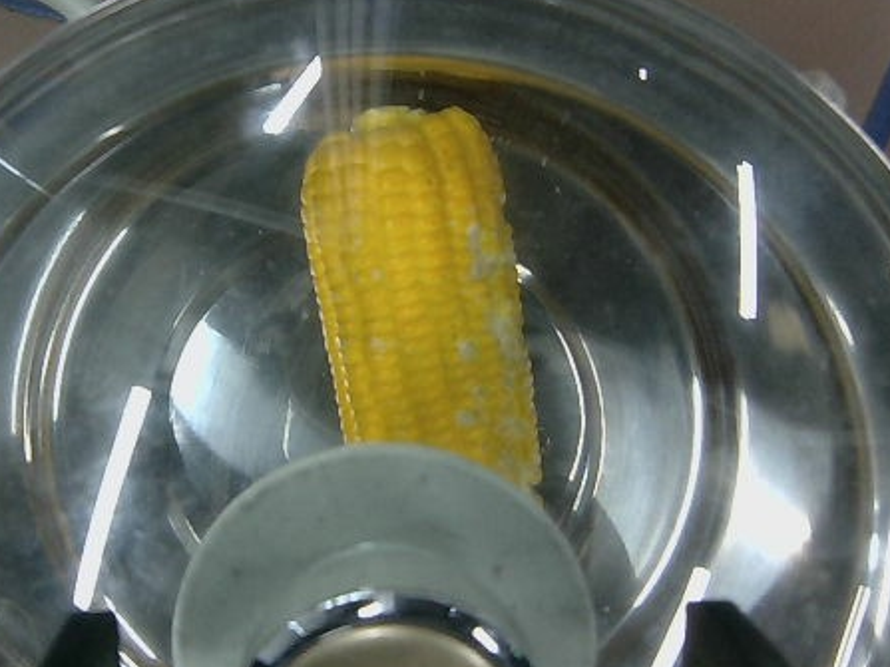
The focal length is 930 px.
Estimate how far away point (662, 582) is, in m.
0.271
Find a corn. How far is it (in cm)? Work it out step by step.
Pixel: (409, 239)
Edges: (321, 317), (516, 287)
Span in the image = √((516 - 321)² + (317 - 287)²) = 197 px
True span ≈ 4.8 cm
Depth = focal length · true span / span in the image = 930 · 4.8 / 197 = 22.7 cm
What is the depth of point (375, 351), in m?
0.222
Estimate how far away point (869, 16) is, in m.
0.295
